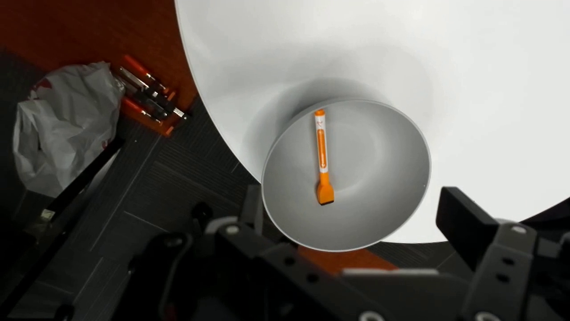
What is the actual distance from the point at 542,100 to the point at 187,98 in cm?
94.1

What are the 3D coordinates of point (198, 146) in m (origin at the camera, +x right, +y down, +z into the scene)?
(-0.312, -0.055, 1.150)

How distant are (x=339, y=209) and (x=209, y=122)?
81.8cm

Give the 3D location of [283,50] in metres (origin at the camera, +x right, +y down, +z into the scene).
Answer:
(-0.004, -0.111, 0.325)

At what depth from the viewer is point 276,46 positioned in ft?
1.057

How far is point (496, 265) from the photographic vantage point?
9.0cm

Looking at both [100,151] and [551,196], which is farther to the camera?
[100,151]

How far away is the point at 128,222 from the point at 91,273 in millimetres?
305

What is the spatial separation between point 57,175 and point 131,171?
258mm

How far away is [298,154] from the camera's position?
1.191ft

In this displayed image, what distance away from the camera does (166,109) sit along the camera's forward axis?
1060 mm

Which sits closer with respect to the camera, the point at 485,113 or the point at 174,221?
the point at 485,113

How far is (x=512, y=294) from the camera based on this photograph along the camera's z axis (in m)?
0.078

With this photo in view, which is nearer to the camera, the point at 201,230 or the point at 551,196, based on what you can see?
the point at 551,196

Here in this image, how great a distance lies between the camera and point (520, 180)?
0.439 metres

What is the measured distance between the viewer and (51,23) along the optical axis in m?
0.937

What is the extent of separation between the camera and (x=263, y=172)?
29.9 cm
